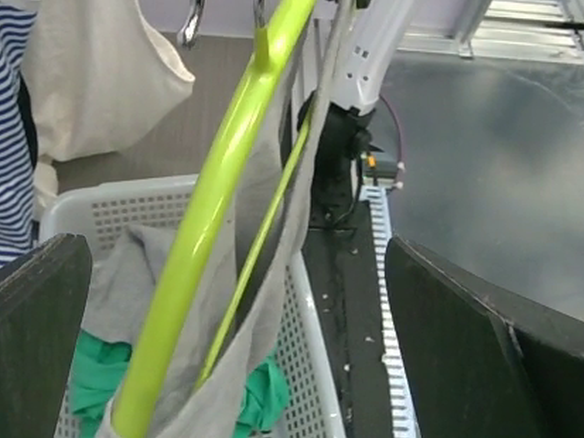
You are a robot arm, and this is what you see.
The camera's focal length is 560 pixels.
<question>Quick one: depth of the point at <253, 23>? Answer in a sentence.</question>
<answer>Looking through the camera, the point at <253, 23> is about 90.7 centimeters away.</answer>
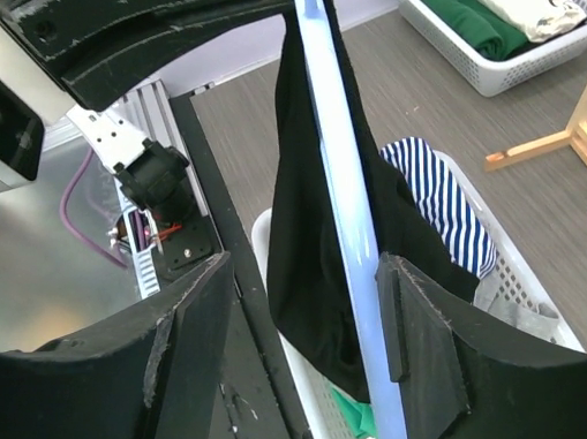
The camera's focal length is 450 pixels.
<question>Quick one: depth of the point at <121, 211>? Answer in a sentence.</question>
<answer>Looking through the camera, the point at <121, 211> is about 73.7 centimeters away.</answer>
